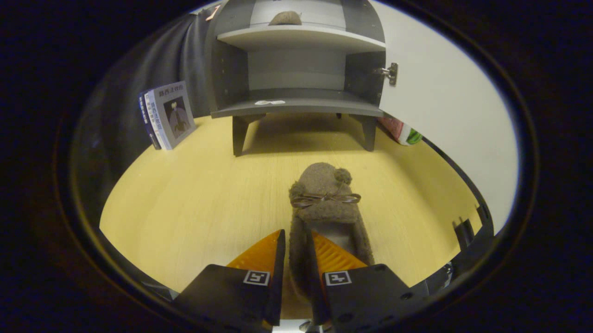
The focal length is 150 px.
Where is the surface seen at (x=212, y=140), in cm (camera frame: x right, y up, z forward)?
(-27.8, 11.5, 41.2)

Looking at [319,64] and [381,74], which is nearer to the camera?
[381,74]

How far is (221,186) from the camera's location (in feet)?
0.88

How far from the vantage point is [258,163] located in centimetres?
32.1

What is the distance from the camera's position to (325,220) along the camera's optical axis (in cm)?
15.3

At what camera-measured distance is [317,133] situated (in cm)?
43.3

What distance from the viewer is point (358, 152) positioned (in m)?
0.36

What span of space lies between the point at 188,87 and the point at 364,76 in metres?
0.83

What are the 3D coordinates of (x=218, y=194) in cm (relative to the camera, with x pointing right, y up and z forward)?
(-15.3, -4.7, 25.2)

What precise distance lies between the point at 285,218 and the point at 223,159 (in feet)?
0.75

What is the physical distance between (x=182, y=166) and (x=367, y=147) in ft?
1.61

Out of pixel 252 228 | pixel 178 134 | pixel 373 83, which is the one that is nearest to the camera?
pixel 252 228

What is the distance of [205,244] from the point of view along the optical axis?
17.3 centimetres

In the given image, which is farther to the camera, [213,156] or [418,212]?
[213,156]

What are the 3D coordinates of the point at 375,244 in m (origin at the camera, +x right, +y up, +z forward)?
(0.108, -0.121, 0.178)

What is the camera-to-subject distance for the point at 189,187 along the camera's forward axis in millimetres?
260

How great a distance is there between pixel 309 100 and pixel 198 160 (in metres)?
0.32

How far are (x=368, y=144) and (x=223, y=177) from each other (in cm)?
35.4

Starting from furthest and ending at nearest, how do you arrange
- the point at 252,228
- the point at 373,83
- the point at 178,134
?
the point at 178,134, the point at 373,83, the point at 252,228

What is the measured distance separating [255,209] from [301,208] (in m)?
0.10

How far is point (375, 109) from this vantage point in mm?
276

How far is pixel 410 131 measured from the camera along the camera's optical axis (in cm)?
36.2
